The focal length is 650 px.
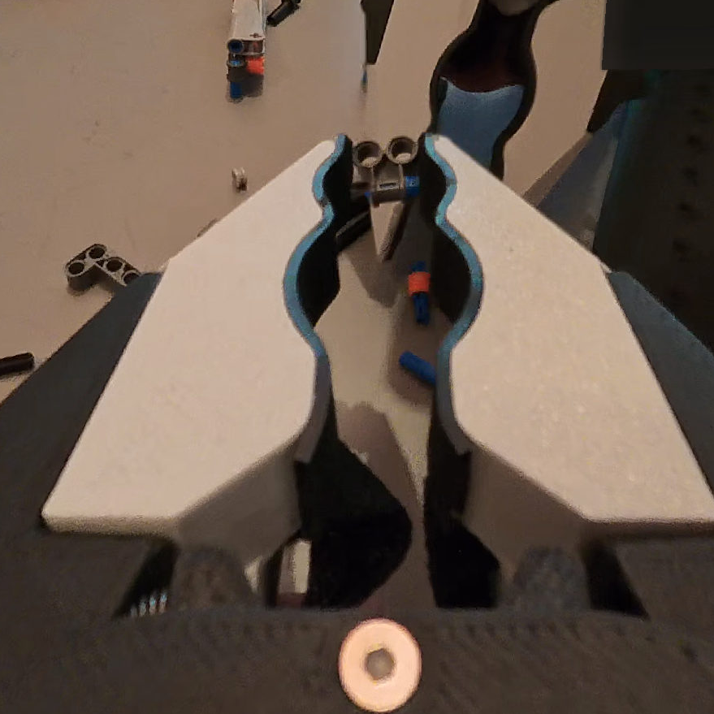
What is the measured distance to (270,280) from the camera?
3.66 inches

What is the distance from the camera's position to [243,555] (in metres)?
0.078

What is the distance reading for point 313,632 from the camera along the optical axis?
0.058 meters

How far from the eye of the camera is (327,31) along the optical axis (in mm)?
299

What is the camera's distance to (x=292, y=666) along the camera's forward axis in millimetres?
56

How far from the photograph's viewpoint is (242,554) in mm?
77

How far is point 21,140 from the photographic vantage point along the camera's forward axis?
24.5 cm

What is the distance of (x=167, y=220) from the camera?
0.234 meters
